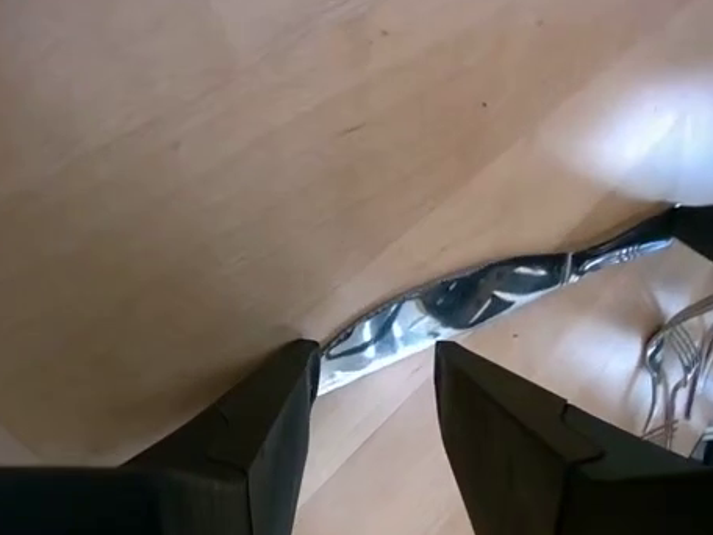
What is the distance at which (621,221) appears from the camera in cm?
19.9

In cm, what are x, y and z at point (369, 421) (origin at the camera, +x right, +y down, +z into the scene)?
(0.3, 4.0, 13.1)

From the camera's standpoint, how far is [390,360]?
128mm

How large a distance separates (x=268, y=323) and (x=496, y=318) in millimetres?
86

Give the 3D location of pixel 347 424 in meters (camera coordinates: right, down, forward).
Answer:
(-0.002, 0.039, 0.125)

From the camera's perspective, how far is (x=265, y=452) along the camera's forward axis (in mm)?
65

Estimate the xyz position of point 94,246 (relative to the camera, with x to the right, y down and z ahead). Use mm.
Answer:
(-39, -3, 72)

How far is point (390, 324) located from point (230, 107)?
0.065 m

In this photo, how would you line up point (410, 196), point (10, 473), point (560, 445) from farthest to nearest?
1. point (410, 196)
2. point (560, 445)
3. point (10, 473)

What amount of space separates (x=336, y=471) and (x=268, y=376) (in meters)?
0.057

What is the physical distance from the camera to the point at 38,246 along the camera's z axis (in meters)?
0.067

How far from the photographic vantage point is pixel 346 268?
0.108 metres

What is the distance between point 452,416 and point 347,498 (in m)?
0.057

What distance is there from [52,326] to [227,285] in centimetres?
2.9

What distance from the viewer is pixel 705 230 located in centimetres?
22.6

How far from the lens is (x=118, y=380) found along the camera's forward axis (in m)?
0.081

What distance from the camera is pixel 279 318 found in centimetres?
9.9

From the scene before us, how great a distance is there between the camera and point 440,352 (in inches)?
4.05

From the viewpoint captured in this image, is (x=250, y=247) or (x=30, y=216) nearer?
(x=30, y=216)

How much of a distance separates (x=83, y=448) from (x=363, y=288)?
6.3 cm

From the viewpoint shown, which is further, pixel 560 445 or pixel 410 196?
pixel 410 196

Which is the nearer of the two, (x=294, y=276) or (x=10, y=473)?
(x=10, y=473)

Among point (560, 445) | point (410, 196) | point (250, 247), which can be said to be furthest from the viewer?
point (410, 196)
